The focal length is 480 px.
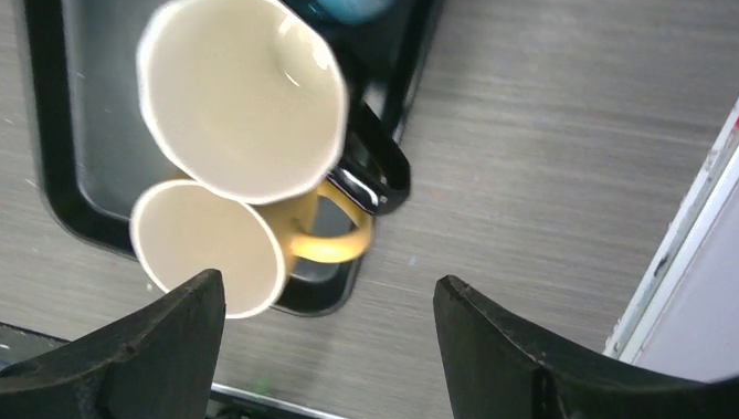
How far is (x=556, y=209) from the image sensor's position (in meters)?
0.30

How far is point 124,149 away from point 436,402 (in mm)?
315

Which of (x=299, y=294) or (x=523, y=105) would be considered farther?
(x=299, y=294)

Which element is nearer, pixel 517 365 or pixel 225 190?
pixel 517 365

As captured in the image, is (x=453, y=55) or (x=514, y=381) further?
(x=453, y=55)

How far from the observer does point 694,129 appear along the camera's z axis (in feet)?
0.87

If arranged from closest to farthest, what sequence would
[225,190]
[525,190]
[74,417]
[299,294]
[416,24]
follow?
[74,417] < [225,190] < [416,24] < [525,190] < [299,294]

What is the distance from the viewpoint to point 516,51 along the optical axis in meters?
0.26

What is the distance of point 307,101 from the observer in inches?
11.10

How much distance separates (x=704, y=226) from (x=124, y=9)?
0.39 meters

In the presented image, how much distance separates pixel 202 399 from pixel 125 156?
0.877 ft

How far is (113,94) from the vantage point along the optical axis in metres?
0.31

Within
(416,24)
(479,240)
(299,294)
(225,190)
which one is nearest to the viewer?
(225,190)

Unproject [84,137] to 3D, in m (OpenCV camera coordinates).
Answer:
(-0.207, -0.052, 0.334)

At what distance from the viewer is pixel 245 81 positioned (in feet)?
0.80

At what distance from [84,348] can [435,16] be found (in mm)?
218

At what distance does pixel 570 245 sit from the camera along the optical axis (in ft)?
1.01

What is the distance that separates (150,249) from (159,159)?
0.369ft

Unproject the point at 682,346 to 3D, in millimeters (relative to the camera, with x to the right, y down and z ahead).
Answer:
(222, 98, 350)

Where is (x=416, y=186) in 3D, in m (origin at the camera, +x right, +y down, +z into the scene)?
(0.030, -0.015, 0.308)

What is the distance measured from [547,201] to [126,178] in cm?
29.3

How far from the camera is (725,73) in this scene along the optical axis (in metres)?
0.25

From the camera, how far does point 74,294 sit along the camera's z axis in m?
0.42
